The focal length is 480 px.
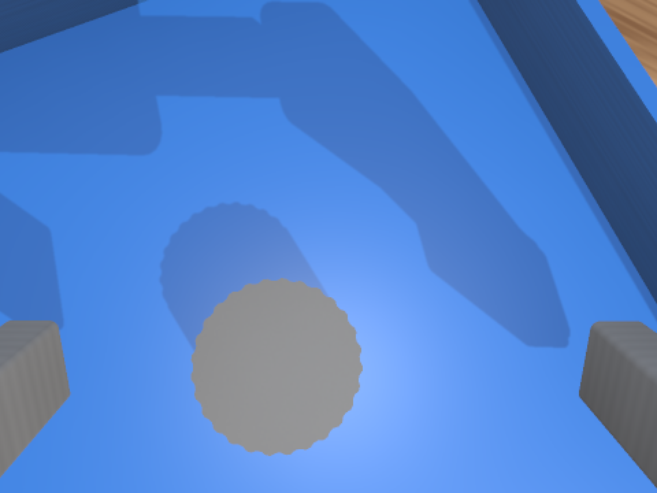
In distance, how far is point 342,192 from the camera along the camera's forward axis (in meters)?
0.128

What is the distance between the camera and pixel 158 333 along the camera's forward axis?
0.393 ft

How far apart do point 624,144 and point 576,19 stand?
0.030 m

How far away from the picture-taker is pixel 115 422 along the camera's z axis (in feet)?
0.377

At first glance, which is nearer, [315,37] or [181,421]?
[181,421]

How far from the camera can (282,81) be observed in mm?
137

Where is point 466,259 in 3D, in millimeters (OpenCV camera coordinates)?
(35, 3, 123)

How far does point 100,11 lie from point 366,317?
11.8cm

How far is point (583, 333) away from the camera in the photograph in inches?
4.62

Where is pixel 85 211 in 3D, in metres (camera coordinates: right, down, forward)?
(-0.065, -0.009, 0.129)

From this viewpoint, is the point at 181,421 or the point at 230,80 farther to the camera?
the point at 230,80

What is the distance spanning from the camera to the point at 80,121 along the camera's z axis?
13.5 cm

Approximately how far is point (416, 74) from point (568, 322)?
0.077m

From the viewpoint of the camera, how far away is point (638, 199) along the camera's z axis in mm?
111

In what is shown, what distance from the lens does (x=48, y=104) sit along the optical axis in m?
0.137

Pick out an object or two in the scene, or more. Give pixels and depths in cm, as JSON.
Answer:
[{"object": "cap", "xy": [277, 366], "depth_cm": 9.6}, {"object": "tray", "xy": [323, 177], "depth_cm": 12.9}]

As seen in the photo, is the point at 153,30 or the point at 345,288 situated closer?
the point at 345,288

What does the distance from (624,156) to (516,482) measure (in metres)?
0.078
